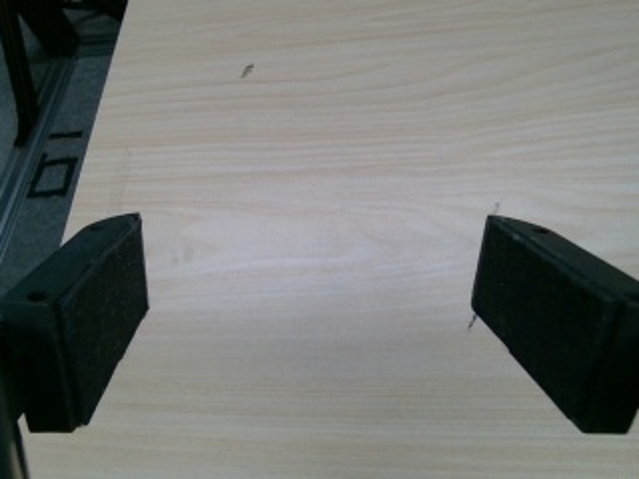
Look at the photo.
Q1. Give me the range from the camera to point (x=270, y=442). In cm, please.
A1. Roughly 20.4 cm

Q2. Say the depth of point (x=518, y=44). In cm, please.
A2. Roughly 30.9 cm

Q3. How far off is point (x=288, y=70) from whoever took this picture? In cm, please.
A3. Roughly 31.1 cm

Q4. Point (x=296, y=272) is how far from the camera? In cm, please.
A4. Roughly 24.2 cm

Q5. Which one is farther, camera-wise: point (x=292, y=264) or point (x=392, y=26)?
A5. Point (x=392, y=26)

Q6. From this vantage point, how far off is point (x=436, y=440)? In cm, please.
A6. Roughly 20.2 cm

